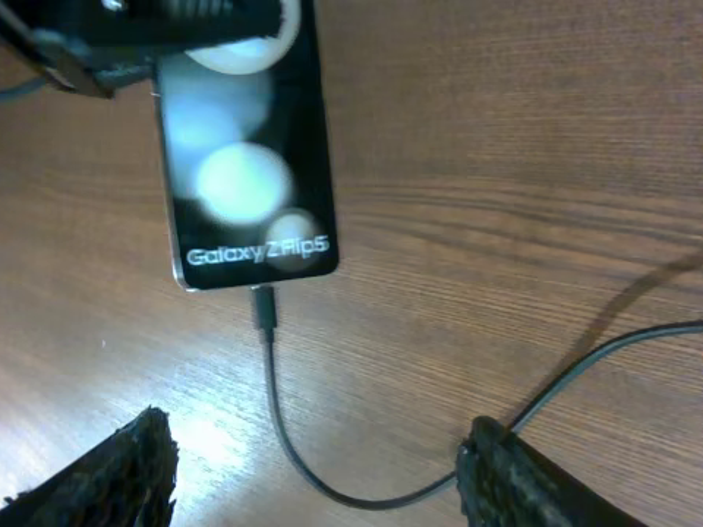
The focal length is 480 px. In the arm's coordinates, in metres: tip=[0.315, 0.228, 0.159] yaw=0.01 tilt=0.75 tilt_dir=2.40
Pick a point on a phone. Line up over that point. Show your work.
Phone: at (240, 92)
Where the gripper would land: (515, 348)
Offset right in the image ≈ -0.084 m
Offset up in the image ≈ 0.111 m
Image right, in the arm's axes = (cos(yaw), sin(yaw)) = (cos(0.01), sin(0.01)) = (1.000, 0.010)
Image up, in the arm's axes = (-sin(yaw), cos(yaw)) = (-0.010, 1.000)
Move = offset right × image right + offset up × image up = -0.084 × (1.000, 0.010) + 0.111 × (-0.010, 1.000) = (-0.085, 0.110) m
Goal = tip + move = (0.315, 0.228) + (-0.085, 0.110) = (0.230, 0.338) m
Distance to move = √((-0.085)² + 0.110²) = 0.139 m
Already lined up (within 0.02 m)? 0.139 ≥ 0.02, so no
